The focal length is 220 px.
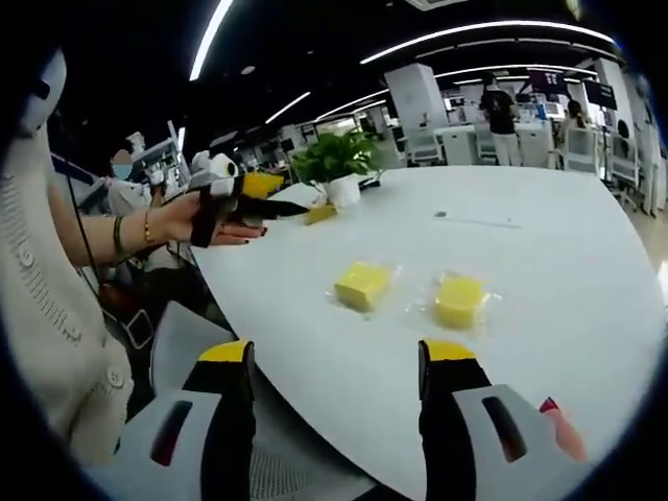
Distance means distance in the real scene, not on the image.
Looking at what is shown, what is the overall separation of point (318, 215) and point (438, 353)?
0.825 m

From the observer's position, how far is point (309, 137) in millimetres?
5502

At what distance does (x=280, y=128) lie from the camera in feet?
17.222

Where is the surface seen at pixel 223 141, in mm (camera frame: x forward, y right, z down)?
(4824, -2967, -2826)

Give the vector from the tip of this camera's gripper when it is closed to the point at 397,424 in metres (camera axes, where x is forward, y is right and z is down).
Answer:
(0.067, 0.063, 0.157)

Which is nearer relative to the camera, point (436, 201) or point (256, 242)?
point (436, 201)

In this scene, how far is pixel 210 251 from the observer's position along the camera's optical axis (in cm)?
116.9

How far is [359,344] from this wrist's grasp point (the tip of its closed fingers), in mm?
226

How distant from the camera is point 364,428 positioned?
20.3 cm

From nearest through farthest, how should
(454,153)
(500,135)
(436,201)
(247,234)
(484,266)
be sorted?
(247,234) → (484,266) → (436,201) → (500,135) → (454,153)

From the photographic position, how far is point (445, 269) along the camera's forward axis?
40.3 cm

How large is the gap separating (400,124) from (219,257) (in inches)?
210.31

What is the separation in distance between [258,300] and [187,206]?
1.119 ft

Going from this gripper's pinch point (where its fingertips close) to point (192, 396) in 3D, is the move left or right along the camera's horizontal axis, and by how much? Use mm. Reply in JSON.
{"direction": "left", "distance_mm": 63}

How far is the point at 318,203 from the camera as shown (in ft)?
2.896

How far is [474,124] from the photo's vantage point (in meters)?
2.279

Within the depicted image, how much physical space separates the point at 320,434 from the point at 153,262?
1191 mm

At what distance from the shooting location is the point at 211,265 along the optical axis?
92.5cm

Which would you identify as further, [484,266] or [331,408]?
[484,266]

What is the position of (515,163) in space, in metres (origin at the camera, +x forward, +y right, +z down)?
(1.952, 2.281, -1.073)

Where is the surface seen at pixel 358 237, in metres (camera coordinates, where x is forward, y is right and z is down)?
(0.652, 0.068, -0.031)

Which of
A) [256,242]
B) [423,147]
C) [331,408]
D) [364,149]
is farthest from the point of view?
[423,147]

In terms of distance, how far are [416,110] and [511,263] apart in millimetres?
5394

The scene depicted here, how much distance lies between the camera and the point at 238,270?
2.470 feet

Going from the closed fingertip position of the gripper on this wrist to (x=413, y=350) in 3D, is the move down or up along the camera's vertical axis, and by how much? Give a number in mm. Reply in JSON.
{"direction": "down", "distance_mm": 95}

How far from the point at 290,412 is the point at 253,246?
0.768 meters

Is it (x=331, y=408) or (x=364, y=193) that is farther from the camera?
(x=364, y=193)
